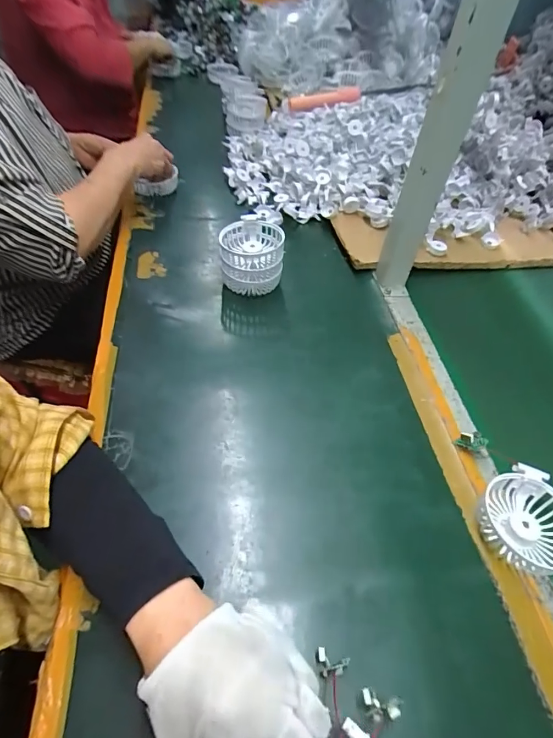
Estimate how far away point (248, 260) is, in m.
0.577
